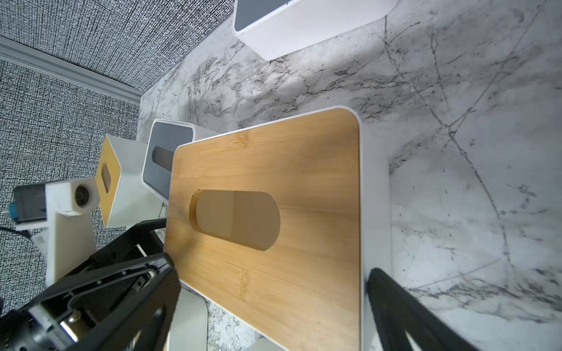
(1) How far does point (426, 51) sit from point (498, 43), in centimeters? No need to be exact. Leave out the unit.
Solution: 4
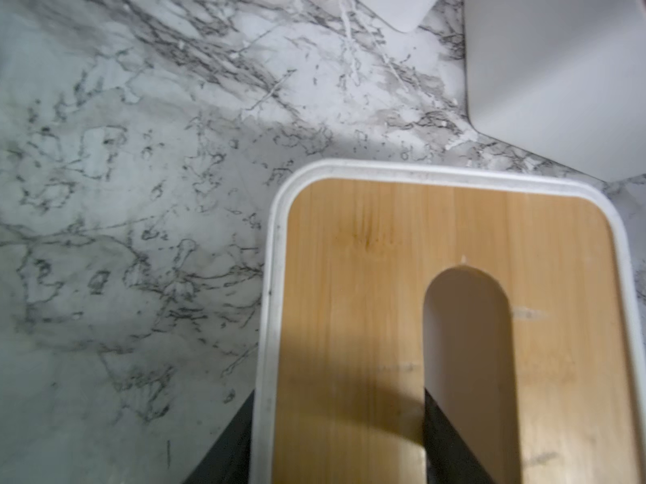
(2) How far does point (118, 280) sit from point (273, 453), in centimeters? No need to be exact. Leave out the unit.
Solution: 9
